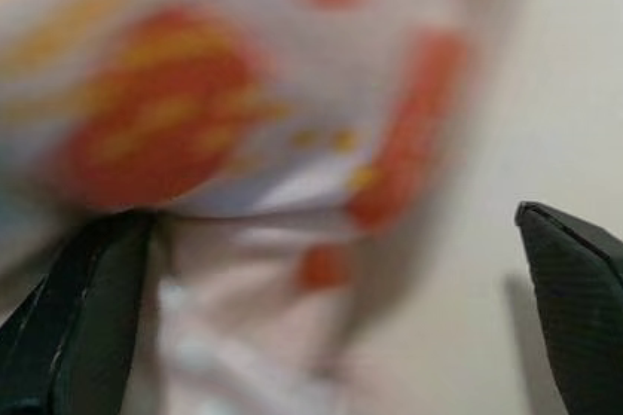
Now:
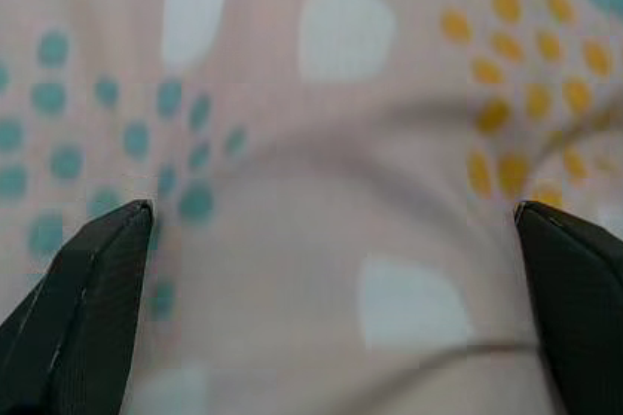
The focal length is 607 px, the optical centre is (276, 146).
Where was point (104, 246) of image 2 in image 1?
on the gripper
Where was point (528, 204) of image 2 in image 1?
on the gripper
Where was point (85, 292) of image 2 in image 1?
on the gripper
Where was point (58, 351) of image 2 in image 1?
on the gripper
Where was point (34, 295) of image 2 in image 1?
on the gripper
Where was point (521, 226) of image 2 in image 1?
on the gripper
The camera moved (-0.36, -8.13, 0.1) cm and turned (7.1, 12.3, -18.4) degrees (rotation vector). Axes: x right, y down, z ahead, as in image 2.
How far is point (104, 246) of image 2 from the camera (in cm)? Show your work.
Same point in image 1: it moves with the camera, so can't triangulate
Depth by eye ≈ 8.7 cm
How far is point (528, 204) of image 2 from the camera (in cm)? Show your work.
Same point in image 1: it moves with the camera, so can't triangulate
Depth by eye ≈ 10.4 cm
